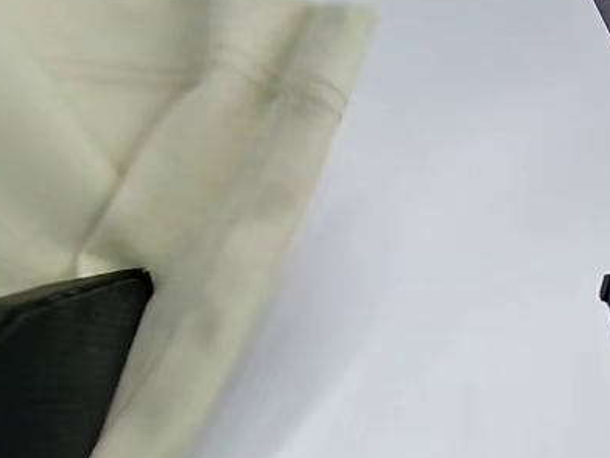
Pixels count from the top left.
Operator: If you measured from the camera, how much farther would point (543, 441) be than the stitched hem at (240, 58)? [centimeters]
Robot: 4.1 centimeters
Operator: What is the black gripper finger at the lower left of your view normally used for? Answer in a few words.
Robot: Grasping and holding objects
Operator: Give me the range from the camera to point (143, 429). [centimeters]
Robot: 9.0 centimeters
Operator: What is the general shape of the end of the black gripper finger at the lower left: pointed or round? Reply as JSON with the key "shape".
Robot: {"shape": "pointed"}
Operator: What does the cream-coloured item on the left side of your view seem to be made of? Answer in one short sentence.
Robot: It seems to be made of fabric.
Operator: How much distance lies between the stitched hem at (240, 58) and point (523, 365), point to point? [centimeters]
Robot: 13.8 centimeters
